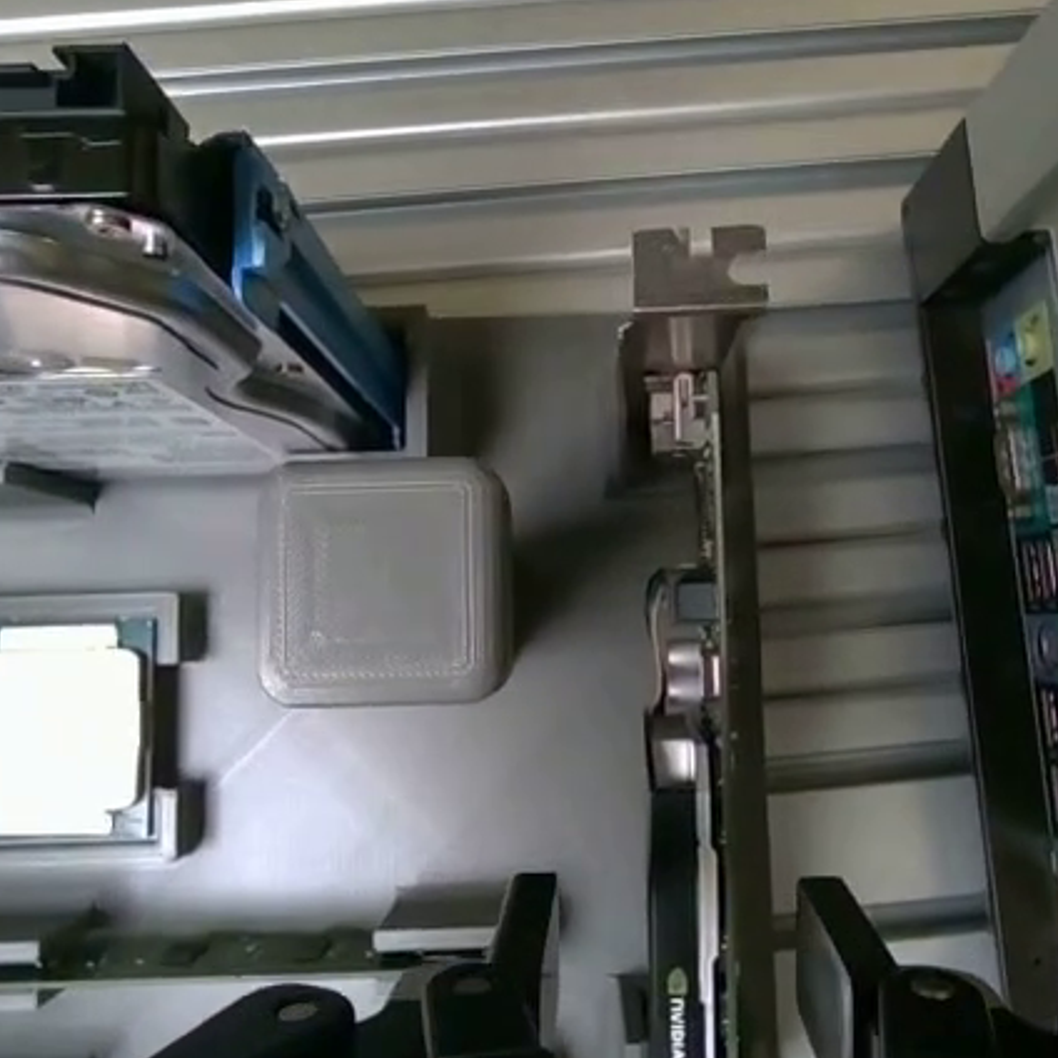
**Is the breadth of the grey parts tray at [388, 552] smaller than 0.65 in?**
No

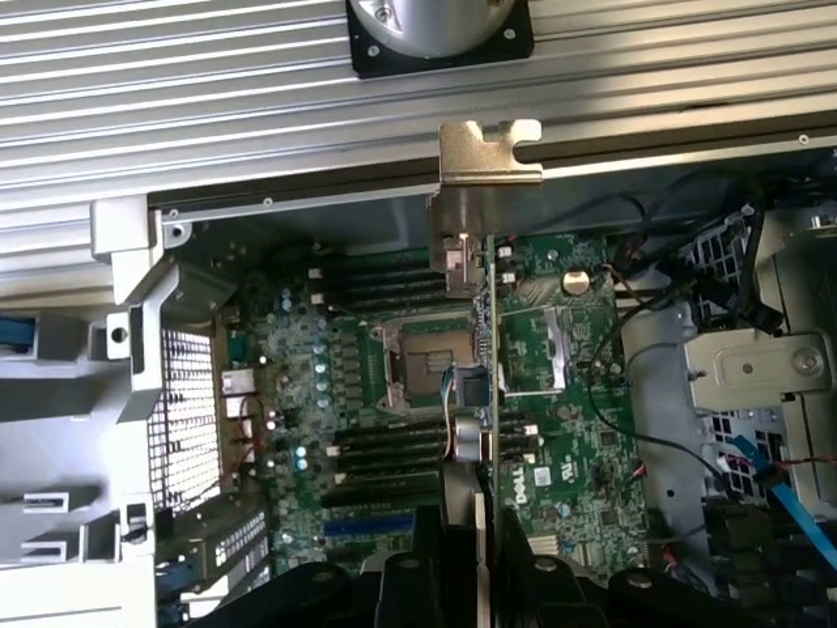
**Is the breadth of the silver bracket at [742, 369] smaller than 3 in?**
Yes

